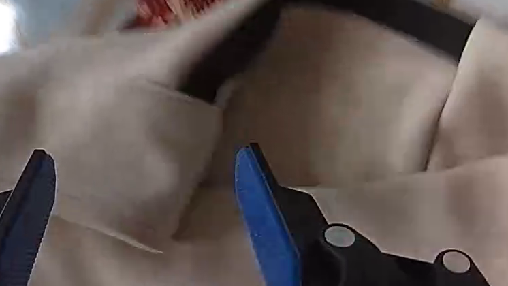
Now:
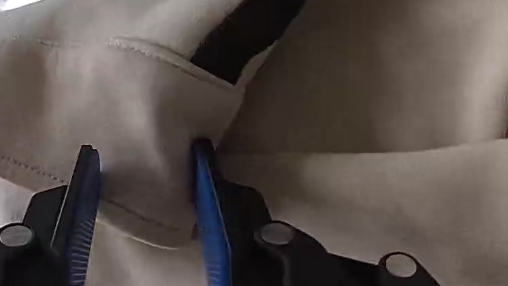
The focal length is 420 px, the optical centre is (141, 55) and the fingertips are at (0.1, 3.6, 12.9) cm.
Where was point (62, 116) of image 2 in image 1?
[54, 142]
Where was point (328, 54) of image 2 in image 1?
[278, 107]
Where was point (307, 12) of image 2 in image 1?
[267, 56]
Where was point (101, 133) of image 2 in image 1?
[93, 155]
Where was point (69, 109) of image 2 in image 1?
[62, 137]
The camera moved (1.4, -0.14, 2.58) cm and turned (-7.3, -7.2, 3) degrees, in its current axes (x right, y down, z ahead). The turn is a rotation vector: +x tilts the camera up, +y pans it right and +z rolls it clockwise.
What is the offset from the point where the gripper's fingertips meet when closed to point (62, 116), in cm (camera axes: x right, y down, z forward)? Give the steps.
In image 1: (54, 142)
Lens distortion: small
Corrected for the turn = (54, 142) rotated by (7.3, 7.2, -3) degrees = (112, 89)
Shift in x = 112 - 62 = 50 px
Pixels from centre = 112 - 141 = -29 px
Depth = (focal length * move right - pixels from centre * move ahead) / shift = (420 * 1.4 - (-29) * 2.58) / 50 = (588 - (-74.82)) / 50 = 662.82 / 50 = 13.3 cm
Right of the camera = (x - centre x) * depth / focal length = (62 - 141) * 13.3 / 420 = -2.5 cm
Down from the camera = (y - centre y) * depth / focal length = (116 - 55) * 13.3 / 420 = 1.9 cm
Offset = (right, down, depth) - fingertips = (-2.5, 1.9, 13.3) - (0.1, 3.6, 12.9) = (-2.6, -1.7, 0.4) cm
Between the fingers? maybe
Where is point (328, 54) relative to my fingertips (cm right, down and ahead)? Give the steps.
In image 1: (278, 107)
Lens distortion: too large to triangulate
Depth ≈ 11.2 cm
Right of the camera ≈ 5.3 cm
Down from the camera ≈ 0.0 cm
Offset = (right, down, depth) - fingertips = (5.3, 0.0, 11.2) - (0.1, 3.6, 12.9) = (5.2, -3.6, -1.7) cm
Between the fingers? no
